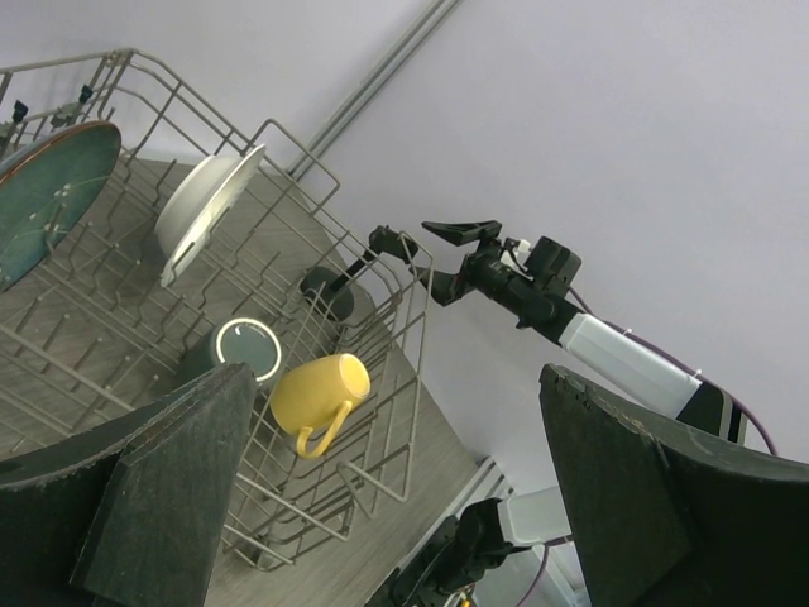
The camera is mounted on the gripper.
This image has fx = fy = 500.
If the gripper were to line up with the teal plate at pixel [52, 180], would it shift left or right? left
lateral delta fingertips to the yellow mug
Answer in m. 0.093 left
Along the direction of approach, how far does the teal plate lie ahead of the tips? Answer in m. 0.282
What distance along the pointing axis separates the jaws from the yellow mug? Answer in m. 0.205
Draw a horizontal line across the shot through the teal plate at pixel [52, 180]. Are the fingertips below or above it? below
